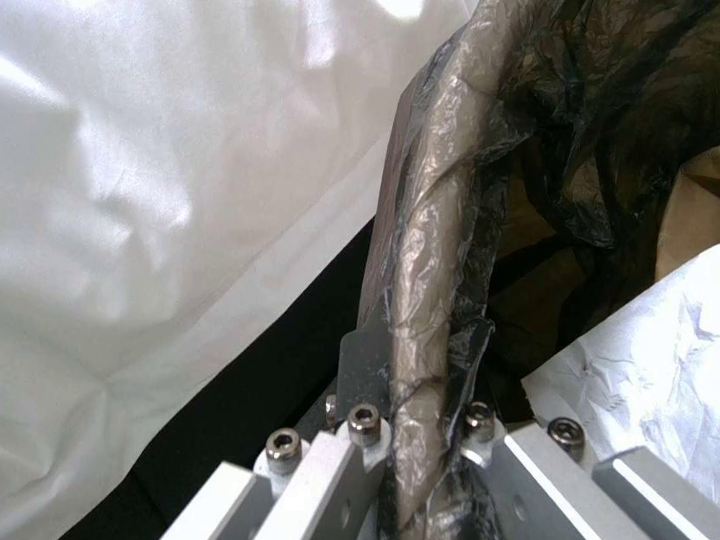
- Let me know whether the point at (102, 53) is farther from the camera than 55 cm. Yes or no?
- no
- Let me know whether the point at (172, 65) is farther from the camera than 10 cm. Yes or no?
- yes
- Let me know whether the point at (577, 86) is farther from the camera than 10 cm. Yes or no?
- yes
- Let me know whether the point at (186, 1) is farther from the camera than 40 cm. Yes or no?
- no
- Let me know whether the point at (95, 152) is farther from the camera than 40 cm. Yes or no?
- no
